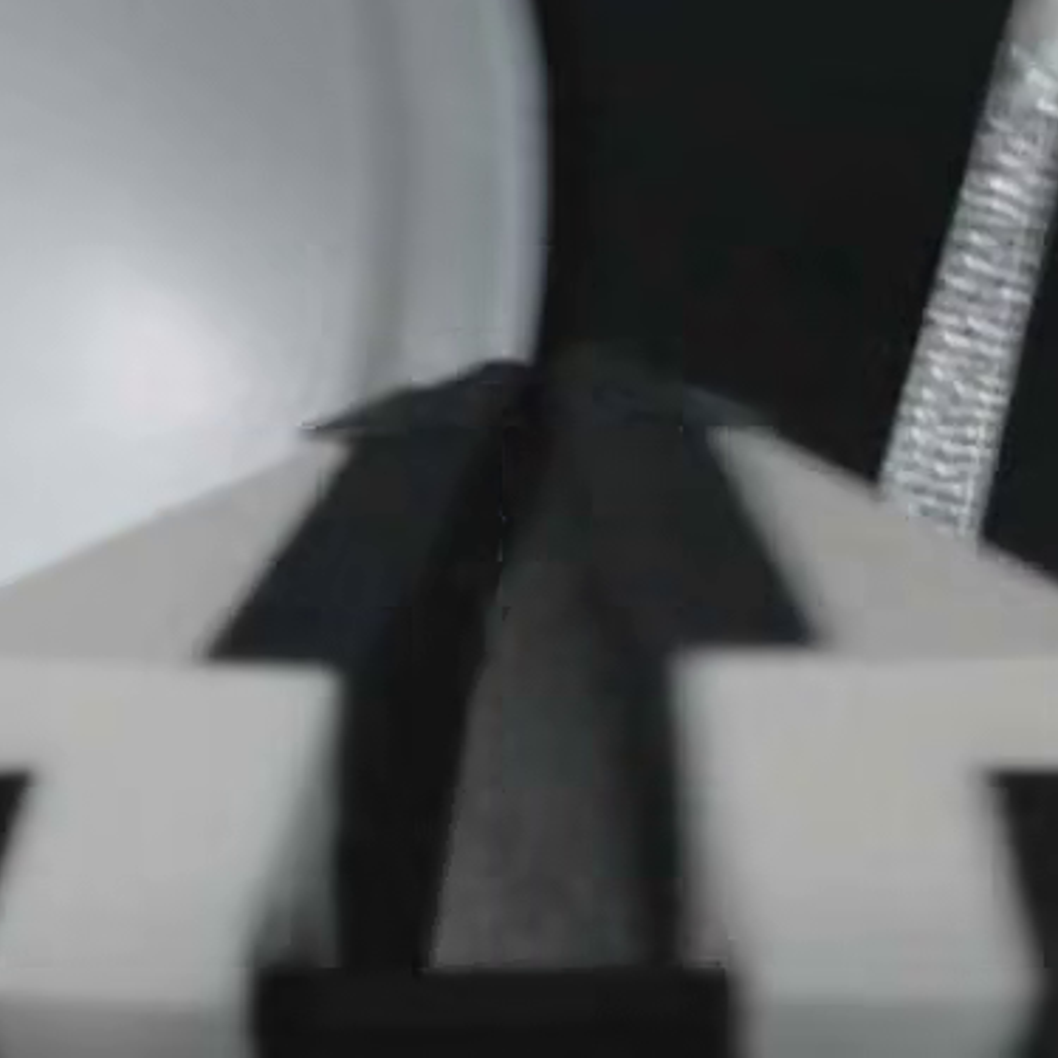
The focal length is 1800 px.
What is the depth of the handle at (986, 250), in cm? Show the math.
True size ≈ 1.2 cm
Edge pixels: (947, 241), (1038, 262)
Size in the image = √((1038 − 947)² + (262 − 241)²) = 93 px
Distance = focal length × true size / size in the image = 1800 × 1.2 / 93 = 23.2 cm
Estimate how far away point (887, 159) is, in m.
0.249
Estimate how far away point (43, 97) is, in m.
0.288
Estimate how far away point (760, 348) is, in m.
0.260
